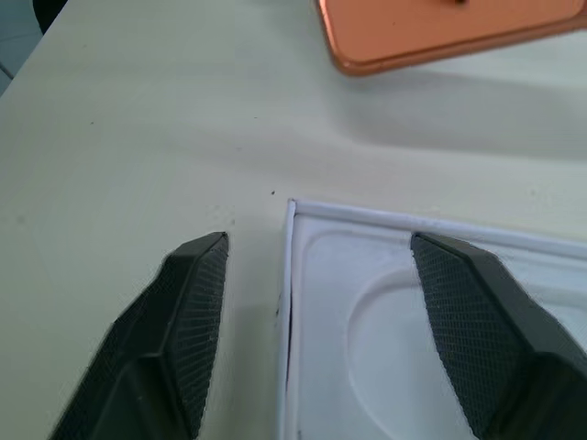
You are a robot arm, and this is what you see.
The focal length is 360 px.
the point at (178, 346) depth value: 6.1 centimetres.
the point at (411, 55) vs the point at (177, 313) farther: The point at (411, 55).
estimated depth of the point at (408, 223): 15.2 centimetres.
the point at (275, 170) or the point at (206, 291) farther away: The point at (275, 170).
